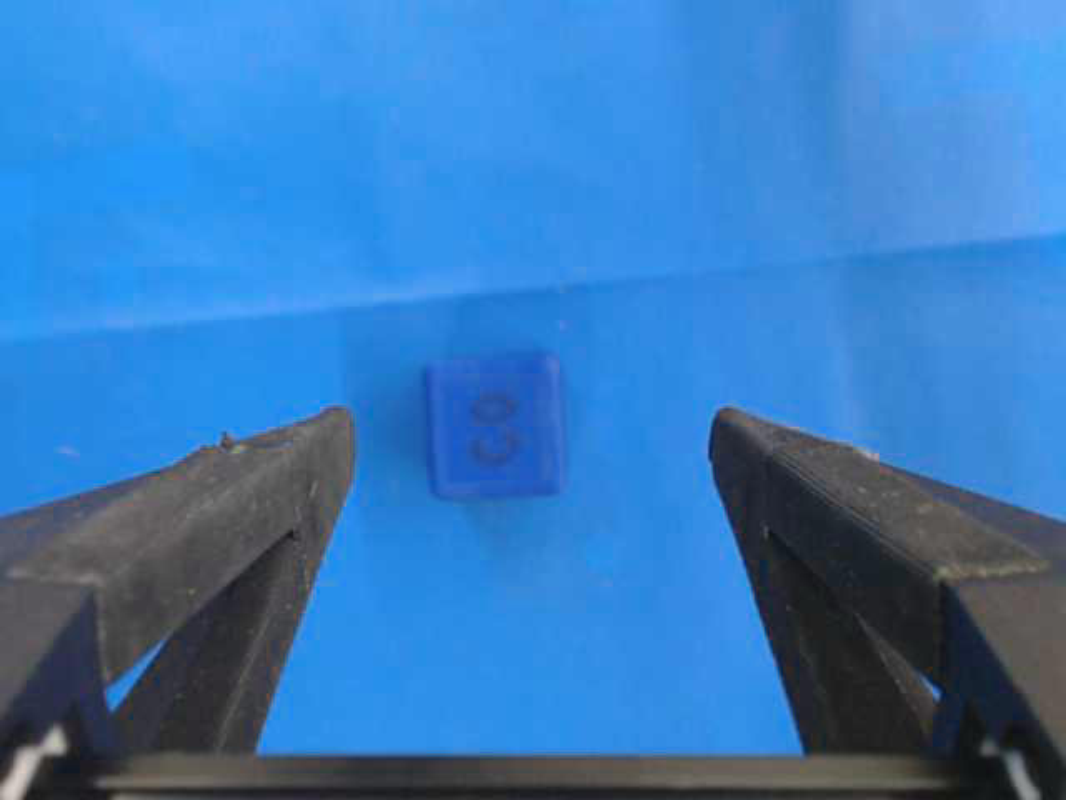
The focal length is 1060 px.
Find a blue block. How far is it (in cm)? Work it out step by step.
Location: (497, 434)
Endpoints: (491, 359), (500, 495)
Size in pixels = √((500 − 491)² + (495 − 359)²) = 136 px
True size ≈ 4.0 cm
Depth = focal length × true size / size in pixels = 1060 × 4.0 / 136 = 31.2 cm
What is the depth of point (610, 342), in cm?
34.5
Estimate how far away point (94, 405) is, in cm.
35.0
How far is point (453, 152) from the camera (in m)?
0.346
